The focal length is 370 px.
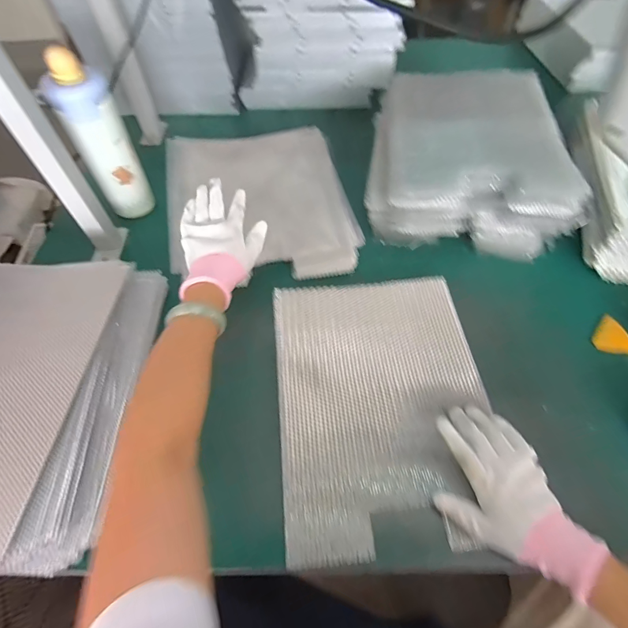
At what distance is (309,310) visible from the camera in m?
0.52

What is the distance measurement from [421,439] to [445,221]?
30.0 centimetres

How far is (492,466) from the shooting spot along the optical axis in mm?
379

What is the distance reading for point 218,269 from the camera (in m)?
0.43

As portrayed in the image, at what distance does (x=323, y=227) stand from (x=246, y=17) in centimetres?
45.2

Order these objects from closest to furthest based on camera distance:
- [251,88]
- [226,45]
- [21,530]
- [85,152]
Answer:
[21,530] < [85,152] < [226,45] < [251,88]

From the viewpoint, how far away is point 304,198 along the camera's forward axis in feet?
2.12

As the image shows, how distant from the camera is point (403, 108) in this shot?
610 millimetres

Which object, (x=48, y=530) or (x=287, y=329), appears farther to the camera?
(x=287, y=329)

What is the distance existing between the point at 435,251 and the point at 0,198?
6.289ft

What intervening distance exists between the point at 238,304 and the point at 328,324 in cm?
13.3

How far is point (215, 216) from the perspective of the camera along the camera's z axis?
0.48 metres

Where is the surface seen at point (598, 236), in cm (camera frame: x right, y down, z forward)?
(40.6, -11.0, 53.2)

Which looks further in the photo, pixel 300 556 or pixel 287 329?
pixel 287 329

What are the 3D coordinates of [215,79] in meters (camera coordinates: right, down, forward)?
(-0.206, -0.487, 0.777)

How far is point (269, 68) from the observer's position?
774mm

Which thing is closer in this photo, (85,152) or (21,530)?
(21,530)

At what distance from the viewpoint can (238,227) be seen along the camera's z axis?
473 mm

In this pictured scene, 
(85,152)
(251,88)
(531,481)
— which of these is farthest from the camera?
(251,88)

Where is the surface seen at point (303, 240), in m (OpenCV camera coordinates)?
(-0.017, -0.116, 0.590)

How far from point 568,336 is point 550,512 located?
24.6 centimetres

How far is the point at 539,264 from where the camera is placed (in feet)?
1.86

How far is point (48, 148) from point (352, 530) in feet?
1.87
